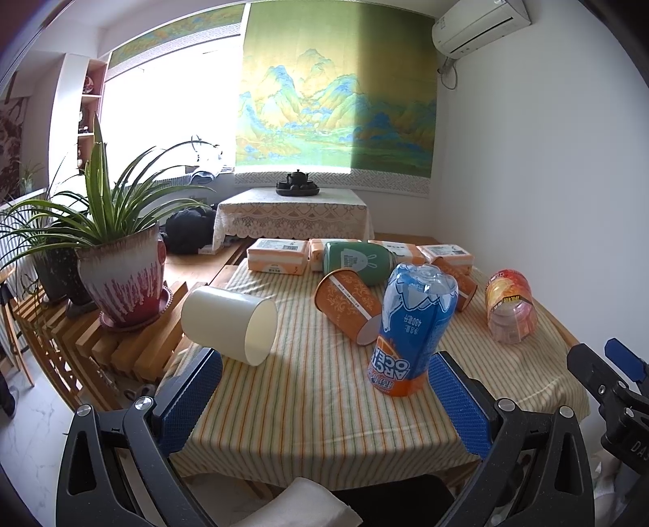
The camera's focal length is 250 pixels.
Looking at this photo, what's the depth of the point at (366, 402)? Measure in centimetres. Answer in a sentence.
The point at (366, 402) is at a depth of 22.3 centimetres.
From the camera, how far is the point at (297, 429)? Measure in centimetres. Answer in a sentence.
The point at (297, 429) is at a depth of 19.1 centimetres.
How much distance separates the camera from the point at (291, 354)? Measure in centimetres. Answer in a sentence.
In this image, the depth of the point at (291, 354) is roughly 27.8 centimetres.
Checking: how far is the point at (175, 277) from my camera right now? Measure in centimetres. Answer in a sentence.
The point at (175, 277) sits 105.0 centimetres from the camera.
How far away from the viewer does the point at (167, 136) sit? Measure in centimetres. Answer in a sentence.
The distance from the camera to the point at (167, 136) comes out to 182.5 centimetres.
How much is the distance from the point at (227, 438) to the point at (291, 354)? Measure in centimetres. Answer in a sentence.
Measured point to point, the point at (227, 438) and the point at (291, 354) are 12.6 centimetres apart.
